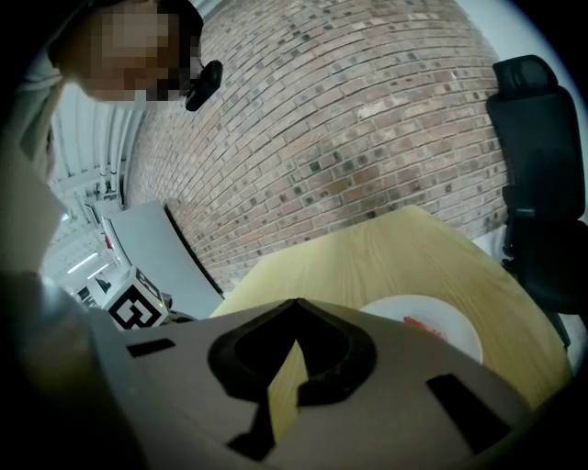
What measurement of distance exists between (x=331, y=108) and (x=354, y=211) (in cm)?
45.5

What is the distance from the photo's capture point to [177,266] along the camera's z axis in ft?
3.295

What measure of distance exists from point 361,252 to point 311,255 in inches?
5.89

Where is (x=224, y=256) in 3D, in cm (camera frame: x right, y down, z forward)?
(-57.8, 22.2, 104.8)

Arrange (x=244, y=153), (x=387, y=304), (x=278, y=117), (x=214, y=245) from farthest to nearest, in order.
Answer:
(x=214, y=245) → (x=244, y=153) → (x=278, y=117) → (x=387, y=304)

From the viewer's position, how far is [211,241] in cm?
102.9

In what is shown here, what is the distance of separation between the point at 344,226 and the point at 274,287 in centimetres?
45.3

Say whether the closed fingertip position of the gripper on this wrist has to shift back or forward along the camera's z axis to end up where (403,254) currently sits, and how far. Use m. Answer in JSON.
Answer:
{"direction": "forward", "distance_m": 0.106}

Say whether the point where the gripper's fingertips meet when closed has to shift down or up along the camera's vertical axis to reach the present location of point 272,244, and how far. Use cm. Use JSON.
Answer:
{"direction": "down", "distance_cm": 4.0}

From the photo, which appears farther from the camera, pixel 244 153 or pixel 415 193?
pixel 244 153

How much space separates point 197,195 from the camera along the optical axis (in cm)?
87.5

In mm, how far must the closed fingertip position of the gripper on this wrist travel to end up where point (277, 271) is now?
318

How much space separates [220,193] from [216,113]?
0.482 meters

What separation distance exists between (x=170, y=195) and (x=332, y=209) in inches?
54.52

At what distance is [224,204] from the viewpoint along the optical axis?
2.697 feet

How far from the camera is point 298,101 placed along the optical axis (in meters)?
0.469

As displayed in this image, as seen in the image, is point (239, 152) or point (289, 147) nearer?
point (289, 147)

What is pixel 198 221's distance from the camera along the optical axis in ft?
3.236

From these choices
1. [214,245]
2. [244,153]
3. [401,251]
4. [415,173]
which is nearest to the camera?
[401,251]

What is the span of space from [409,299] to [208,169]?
3.416 feet

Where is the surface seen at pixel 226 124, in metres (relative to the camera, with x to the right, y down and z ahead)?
(-0.374, -0.570, 0.598)

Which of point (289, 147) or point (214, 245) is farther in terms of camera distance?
point (214, 245)

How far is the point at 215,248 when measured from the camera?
1049 mm

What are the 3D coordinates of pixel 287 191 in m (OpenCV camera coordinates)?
(-0.041, -0.187, 0.663)

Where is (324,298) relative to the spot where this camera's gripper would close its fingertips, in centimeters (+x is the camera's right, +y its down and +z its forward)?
(5.8, 6.8, 11.8)

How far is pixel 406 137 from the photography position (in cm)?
40.1

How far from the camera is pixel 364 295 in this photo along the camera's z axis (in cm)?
18.9
